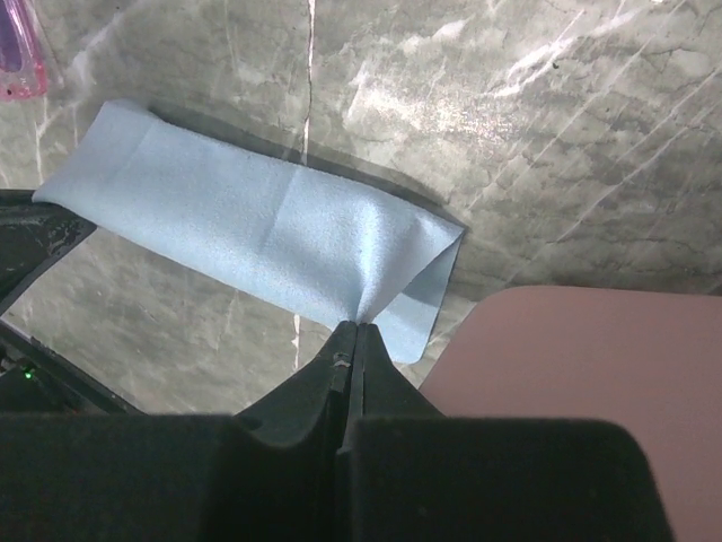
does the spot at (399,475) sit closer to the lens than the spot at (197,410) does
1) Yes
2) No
1
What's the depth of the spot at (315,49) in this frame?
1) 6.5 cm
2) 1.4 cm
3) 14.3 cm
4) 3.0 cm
3
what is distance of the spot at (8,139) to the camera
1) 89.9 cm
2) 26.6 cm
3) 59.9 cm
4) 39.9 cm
2
